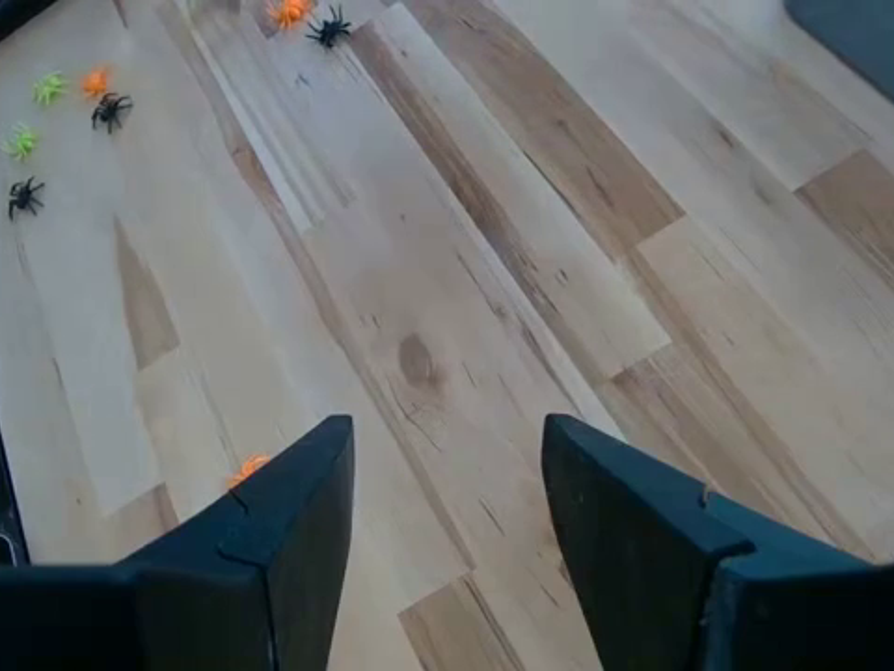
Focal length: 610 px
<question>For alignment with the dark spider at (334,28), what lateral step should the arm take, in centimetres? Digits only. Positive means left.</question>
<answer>+5.5</answer>
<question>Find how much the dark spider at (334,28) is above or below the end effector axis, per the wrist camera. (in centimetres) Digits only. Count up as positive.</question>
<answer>+10.6</answer>
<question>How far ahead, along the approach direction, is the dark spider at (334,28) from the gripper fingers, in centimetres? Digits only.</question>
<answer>35.3</answer>
